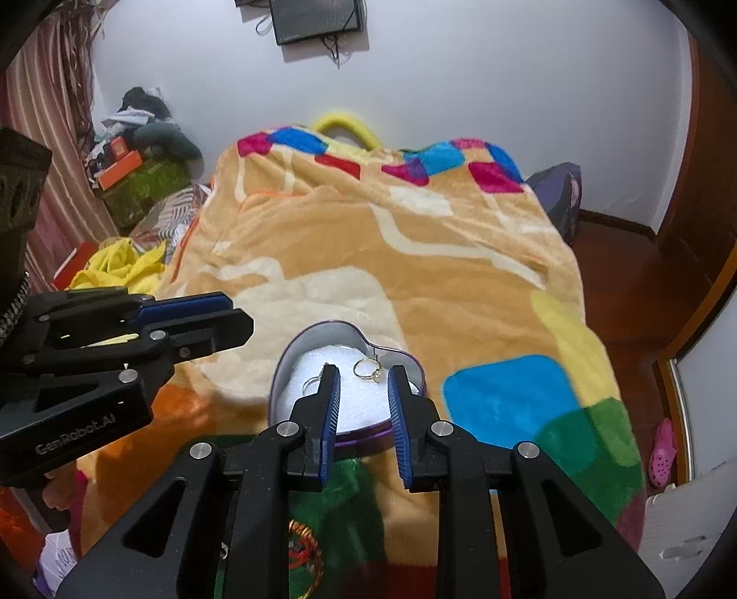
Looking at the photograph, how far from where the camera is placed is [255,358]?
23.1 cm

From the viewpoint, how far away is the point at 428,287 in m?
0.26

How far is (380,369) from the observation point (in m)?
0.19

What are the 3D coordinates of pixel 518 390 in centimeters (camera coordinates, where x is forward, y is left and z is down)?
(17.6, -11.5, 6.1)

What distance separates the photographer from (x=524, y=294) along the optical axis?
0.24 m

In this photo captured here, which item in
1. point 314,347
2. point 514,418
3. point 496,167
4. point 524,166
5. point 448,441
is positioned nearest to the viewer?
point 448,441

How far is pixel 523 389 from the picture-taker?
175mm

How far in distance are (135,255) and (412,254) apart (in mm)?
776

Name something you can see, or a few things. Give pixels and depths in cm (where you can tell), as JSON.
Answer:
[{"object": "gold ring", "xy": [367, 368]}, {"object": "purple heart-shaped tin", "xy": [276, 392], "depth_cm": 17.2}, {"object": "stone", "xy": [311, 382]}]

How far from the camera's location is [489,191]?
51.9 centimetres

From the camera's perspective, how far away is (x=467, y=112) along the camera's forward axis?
103.9cm

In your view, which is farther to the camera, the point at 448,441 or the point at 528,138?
the point at 528,138

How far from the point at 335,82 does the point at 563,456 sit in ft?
4.86

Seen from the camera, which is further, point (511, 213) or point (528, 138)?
point (528, 138)

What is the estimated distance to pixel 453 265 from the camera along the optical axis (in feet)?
0.90

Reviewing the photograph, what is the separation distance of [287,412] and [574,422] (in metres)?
0.20

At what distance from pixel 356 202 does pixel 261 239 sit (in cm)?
12.7

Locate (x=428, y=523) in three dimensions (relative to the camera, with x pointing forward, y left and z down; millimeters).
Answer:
(119, -38, 120)
